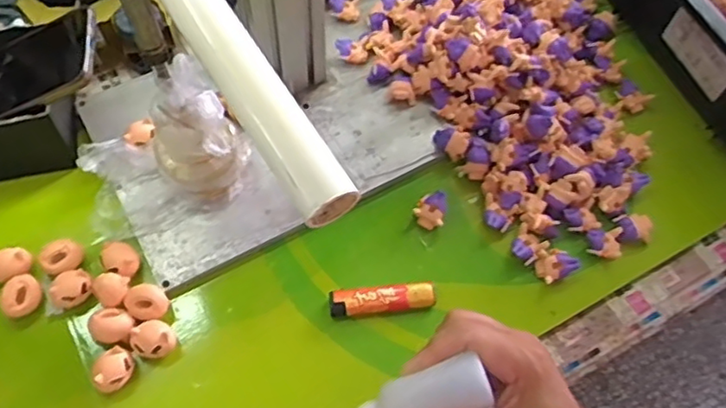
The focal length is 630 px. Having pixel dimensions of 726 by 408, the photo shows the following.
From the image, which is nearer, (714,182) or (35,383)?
(35,383)

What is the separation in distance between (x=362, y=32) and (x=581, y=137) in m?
0.22

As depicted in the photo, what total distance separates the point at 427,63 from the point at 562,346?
10.19 inches

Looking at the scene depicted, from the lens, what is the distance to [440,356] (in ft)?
1.16

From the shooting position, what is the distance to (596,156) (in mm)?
512

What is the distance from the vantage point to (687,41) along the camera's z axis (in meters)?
0.54

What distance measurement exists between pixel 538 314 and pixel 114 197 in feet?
1.12

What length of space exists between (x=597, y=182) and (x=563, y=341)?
13.3cm

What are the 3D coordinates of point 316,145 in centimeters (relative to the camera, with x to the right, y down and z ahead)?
(-1.5, -1.9, 20.8)

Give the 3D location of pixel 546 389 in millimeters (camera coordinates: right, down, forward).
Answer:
(103, 103, 351)

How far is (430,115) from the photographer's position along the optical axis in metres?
0.55

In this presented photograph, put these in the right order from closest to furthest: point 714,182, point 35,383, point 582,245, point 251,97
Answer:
point 251,97, point 35,383, point 582,245, point 714,182

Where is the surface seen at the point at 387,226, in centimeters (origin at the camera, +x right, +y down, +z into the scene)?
(2.0, 1.8, 50.8)

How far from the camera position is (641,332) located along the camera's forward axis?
19.11 inches

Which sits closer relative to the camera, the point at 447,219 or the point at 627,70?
the point at 447,219

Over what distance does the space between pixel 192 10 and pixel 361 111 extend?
0.34 m

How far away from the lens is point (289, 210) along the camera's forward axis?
1.639ft

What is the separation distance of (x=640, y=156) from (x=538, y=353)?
0.835 feet

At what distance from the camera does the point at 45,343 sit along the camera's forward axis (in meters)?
0.45

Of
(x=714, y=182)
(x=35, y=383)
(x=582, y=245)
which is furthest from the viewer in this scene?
(x=714, y=182)

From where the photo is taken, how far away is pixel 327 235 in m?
0.50

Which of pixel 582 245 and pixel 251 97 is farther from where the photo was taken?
pixel 582 245

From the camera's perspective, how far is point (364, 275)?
495 millimetres
